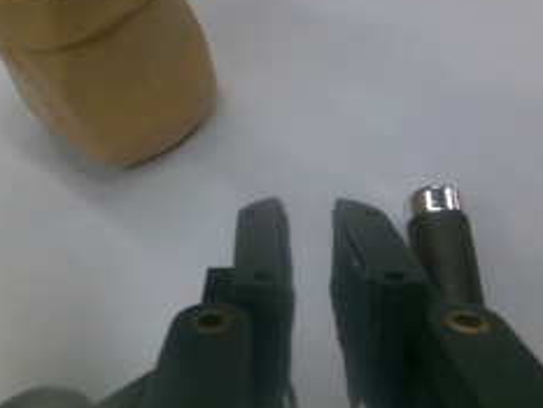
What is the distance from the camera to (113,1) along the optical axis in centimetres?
15.1

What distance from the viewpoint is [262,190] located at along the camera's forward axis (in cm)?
18.9

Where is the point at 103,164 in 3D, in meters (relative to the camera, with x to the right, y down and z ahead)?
(-0.068, -0.016, 0.205)

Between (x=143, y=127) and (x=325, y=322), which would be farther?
(x=143, y=127)

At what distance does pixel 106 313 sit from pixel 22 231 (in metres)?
0.05

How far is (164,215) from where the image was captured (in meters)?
0.19

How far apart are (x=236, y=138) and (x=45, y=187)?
0.262 ft

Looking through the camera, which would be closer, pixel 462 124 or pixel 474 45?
pixel 462 124

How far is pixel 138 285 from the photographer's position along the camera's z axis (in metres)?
0.17

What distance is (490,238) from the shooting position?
16.6 cm

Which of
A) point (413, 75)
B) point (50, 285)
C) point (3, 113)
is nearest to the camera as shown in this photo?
point (50, 285)

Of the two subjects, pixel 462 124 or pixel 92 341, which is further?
pixel 462 124

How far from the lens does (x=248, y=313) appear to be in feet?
0.26

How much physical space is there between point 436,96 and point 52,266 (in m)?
0.16

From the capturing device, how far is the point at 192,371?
0.06m

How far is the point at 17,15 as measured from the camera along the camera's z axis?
0.14 meters

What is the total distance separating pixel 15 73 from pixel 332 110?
11.9cm

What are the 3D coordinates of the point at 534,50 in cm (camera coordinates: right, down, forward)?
(10.7, -6.3, 20.8)

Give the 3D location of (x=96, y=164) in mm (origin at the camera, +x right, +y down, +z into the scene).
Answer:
(-72, -16, 206)

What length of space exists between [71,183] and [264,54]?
0.328 ft

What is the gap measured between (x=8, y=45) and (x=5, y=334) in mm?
96

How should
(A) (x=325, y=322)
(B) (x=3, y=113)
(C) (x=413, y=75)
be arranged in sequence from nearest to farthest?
1. (A) (x=325, y=322)
2. (C) (x=413, y=75)
3. (B) (x=3, y=113)

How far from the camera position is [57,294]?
177mm
